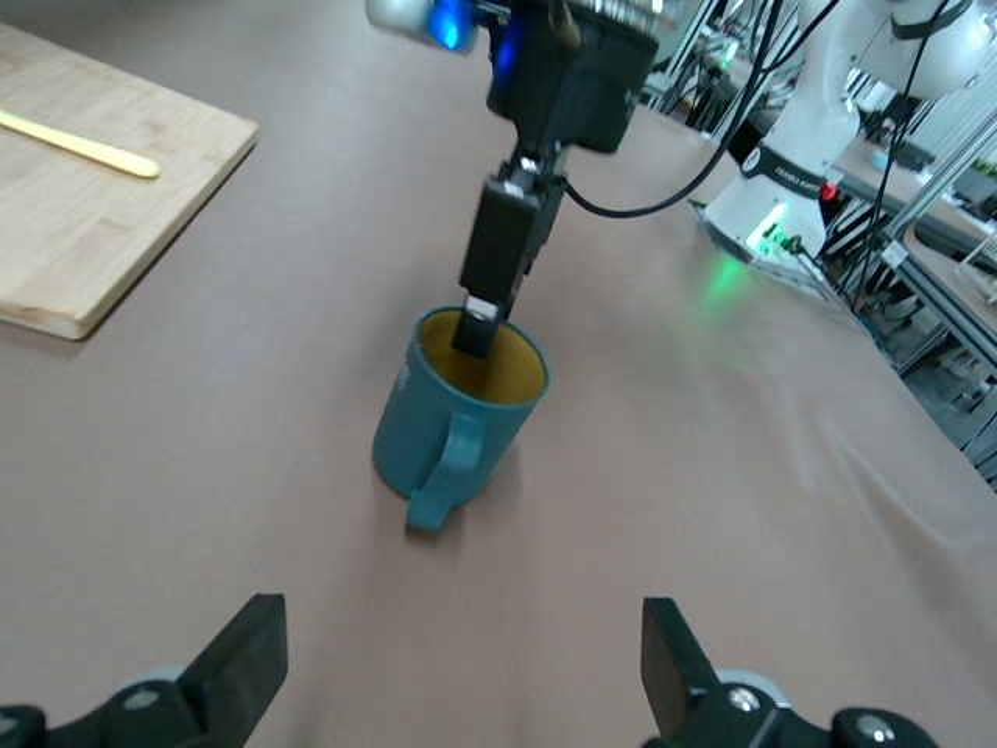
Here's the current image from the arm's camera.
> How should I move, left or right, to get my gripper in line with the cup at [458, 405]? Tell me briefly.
I'd say left.
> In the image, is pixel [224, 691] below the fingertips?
Yes.
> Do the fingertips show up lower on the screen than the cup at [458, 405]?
Yes.
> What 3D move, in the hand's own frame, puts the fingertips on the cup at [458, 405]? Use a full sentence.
The gripper should go 0.5 inches left, 1.5 inches up and 5.4 inches forward.
